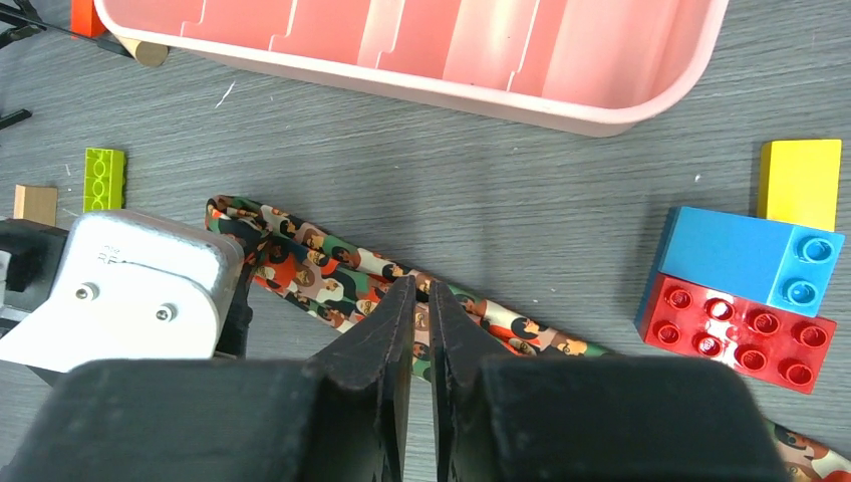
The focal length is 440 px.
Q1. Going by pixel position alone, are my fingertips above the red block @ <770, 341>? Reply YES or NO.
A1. YES.

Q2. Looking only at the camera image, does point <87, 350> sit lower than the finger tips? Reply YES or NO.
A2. YES.

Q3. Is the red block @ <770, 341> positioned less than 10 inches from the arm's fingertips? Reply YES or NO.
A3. YES.

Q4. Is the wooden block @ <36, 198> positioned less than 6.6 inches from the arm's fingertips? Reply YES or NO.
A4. NO.

